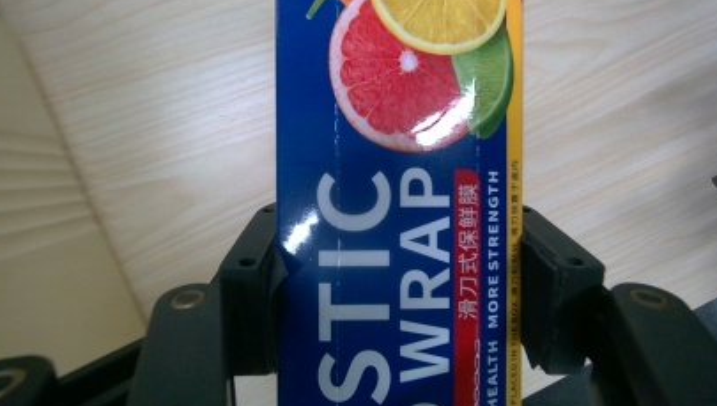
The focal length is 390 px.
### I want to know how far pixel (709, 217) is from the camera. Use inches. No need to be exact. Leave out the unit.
13

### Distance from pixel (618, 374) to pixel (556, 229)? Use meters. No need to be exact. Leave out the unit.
0.03

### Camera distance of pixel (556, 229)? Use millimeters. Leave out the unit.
90

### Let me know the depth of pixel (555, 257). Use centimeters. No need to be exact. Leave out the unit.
8

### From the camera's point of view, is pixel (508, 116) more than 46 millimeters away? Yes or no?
yes

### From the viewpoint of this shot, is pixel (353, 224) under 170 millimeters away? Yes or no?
yes

